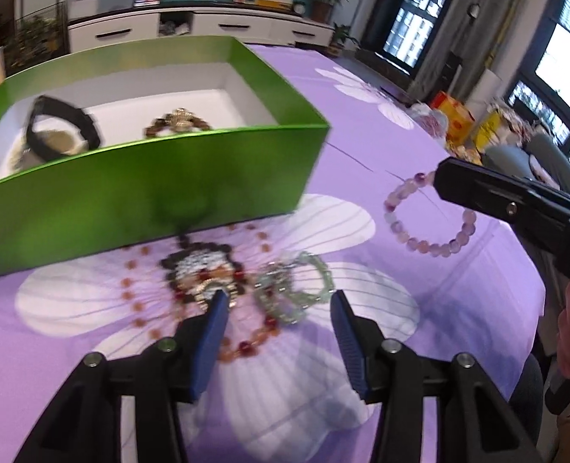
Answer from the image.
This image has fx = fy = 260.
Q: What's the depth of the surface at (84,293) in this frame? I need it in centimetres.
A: 11.5
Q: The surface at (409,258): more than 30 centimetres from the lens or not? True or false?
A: false
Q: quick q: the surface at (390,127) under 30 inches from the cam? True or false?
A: true
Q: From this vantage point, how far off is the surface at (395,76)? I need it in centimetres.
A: 214.3
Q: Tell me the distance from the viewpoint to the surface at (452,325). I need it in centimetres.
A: 16.6
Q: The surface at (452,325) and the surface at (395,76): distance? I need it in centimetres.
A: 276.4
